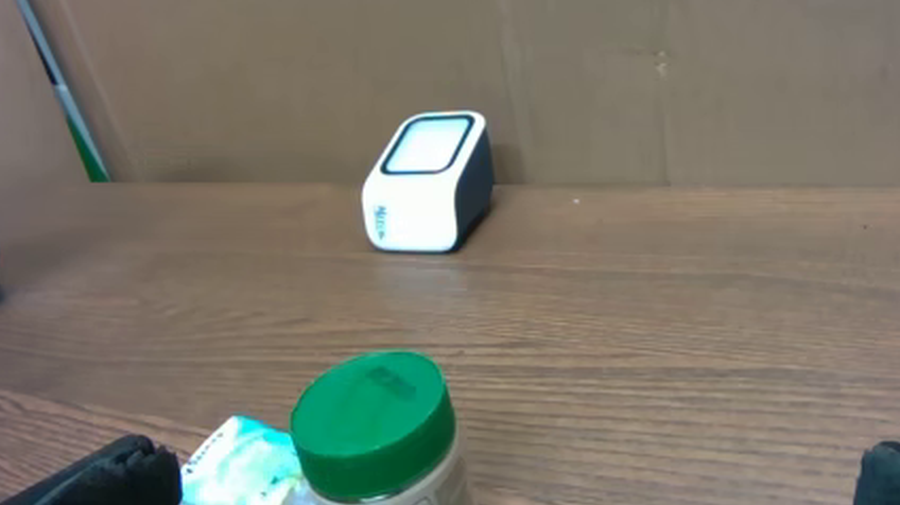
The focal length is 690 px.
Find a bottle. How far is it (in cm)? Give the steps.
Location: (376, 436)
Edge pixels: (315, 499), (462, 450)
Size in the image = √((462 - 315)² + (499 - 450)²) = 155 px
Actual size ≈ 6.0 cm
Depth = focal length × actual size / size in the image = 690 × 6.0 / 155 = 26.7 cm
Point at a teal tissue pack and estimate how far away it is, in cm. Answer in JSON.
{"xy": [245, 486], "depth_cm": 32.6}
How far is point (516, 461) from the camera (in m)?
0.355
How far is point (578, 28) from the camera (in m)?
0.615
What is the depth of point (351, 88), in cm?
74.6
